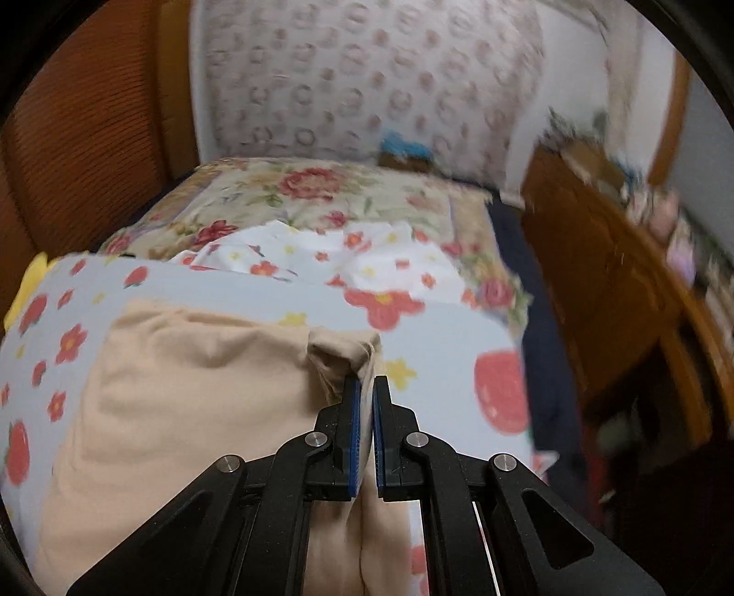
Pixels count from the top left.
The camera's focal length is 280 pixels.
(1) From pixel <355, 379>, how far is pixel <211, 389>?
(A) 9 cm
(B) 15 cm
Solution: (A) 9 cm
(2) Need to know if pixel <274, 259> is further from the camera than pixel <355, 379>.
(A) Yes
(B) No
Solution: (A) Yes
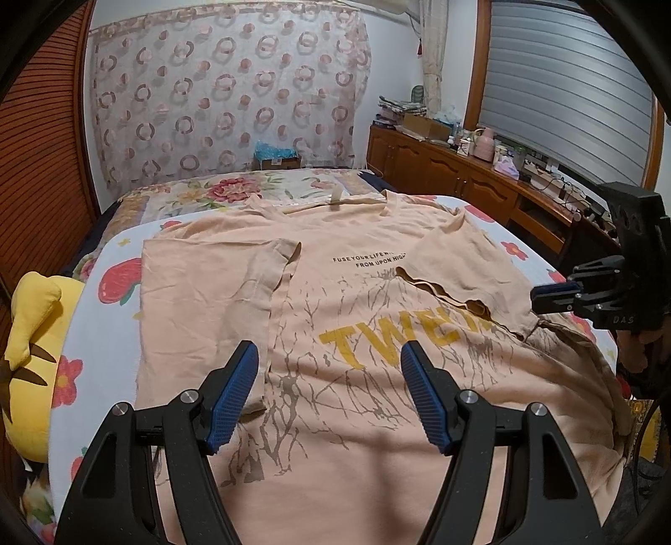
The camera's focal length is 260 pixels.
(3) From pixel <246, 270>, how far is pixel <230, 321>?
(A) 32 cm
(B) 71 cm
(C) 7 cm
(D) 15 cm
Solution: (C) 7 cm
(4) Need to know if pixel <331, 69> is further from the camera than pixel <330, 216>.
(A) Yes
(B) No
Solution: (A) Yes
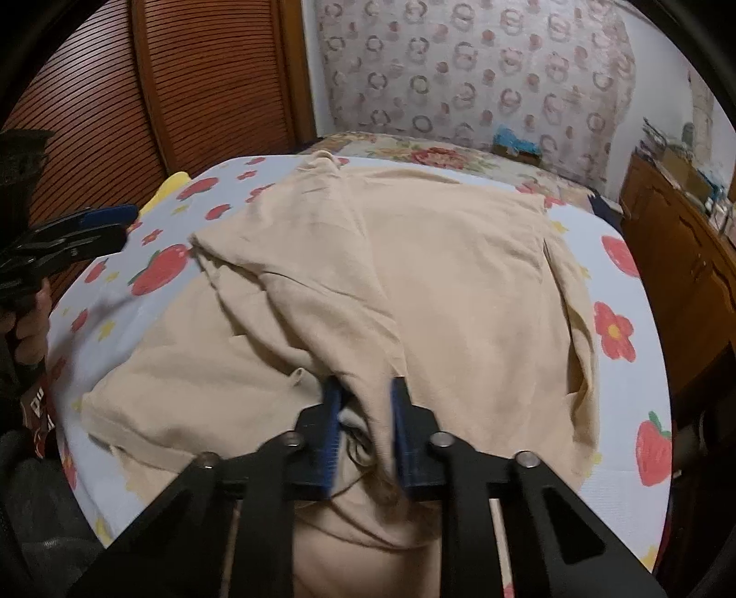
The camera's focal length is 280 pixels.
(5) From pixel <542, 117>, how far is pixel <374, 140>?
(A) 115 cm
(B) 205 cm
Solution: (A) 115 cm
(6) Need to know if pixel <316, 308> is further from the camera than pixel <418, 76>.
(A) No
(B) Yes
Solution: (A) No
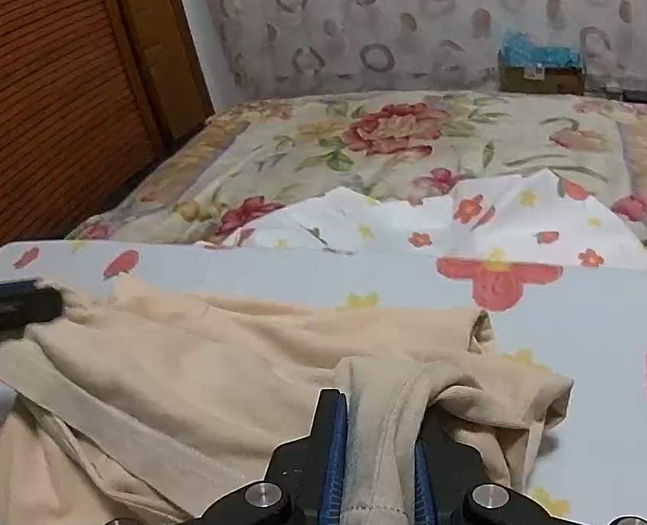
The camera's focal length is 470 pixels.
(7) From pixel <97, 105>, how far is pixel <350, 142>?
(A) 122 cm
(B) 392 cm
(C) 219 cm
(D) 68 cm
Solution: (D) 68 cm
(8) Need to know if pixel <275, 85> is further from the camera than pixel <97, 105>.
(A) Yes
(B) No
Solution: (A) Yes
